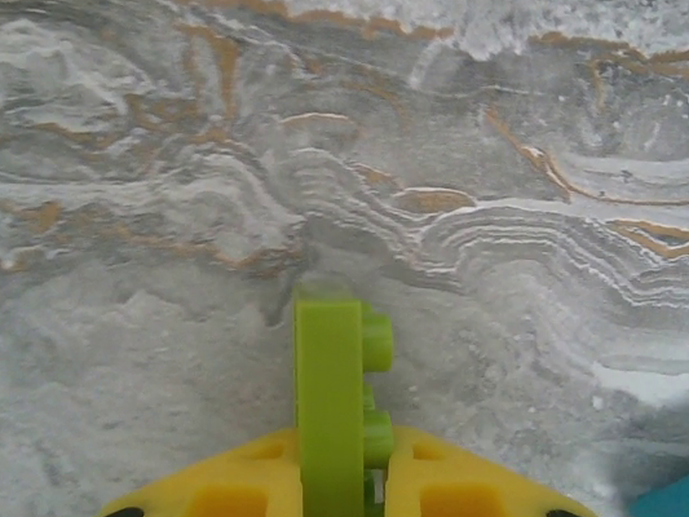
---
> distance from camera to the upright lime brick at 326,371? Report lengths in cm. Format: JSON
{"estimate_cm": 7.2}
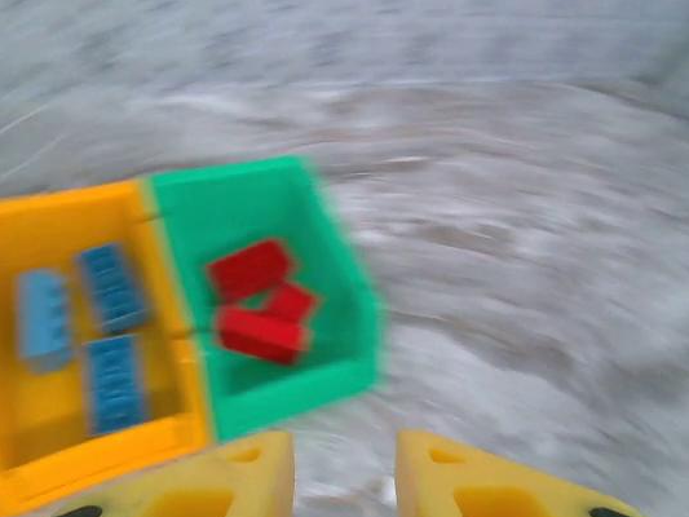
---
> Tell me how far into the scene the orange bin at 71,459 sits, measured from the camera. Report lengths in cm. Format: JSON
{"estimate_cm": 27.7}
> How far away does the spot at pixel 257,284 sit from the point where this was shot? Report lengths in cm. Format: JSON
{"estimate_cm": 39.5}
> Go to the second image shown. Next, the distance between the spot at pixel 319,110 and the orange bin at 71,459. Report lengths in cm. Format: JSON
{"estimate_cm": 40.8}
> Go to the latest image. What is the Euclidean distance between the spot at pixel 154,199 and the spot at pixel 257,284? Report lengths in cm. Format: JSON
{"estimate_cm": 10.1}
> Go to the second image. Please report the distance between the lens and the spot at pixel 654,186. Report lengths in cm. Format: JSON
{"estimate_cm": 62.5}
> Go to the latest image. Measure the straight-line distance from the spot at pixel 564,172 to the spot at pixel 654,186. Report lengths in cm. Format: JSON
{"estimate_cm": 12.8}
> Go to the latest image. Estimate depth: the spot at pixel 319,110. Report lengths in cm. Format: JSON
{"estimate_cm": 55.2}
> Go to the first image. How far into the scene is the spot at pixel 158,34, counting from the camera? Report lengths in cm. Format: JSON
{"estimate_cm": 10.5}
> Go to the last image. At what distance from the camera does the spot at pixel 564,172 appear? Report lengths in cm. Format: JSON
{"estimate_cm": 59.6}
